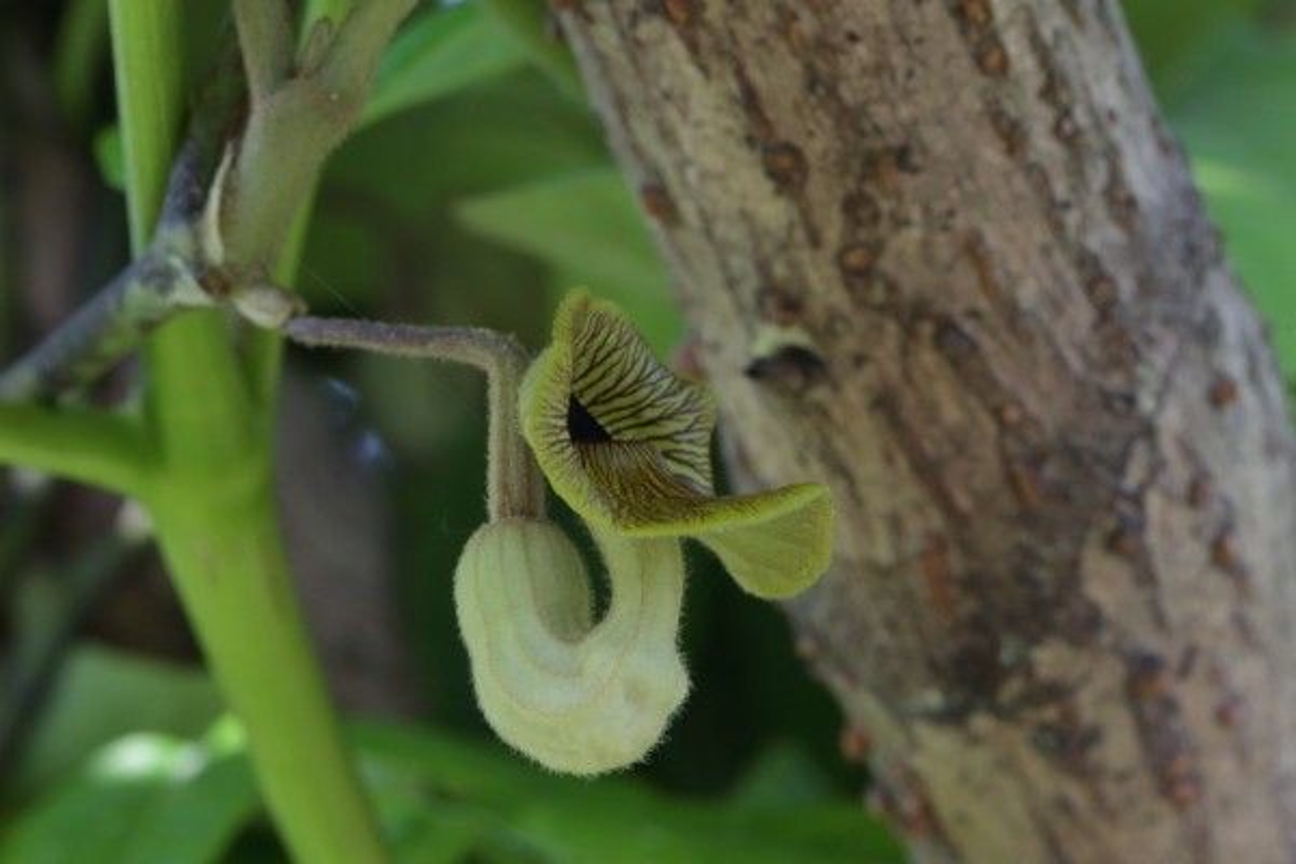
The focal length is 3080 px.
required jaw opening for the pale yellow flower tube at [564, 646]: 2 centimeters.
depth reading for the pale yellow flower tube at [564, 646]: 25 centimeters.
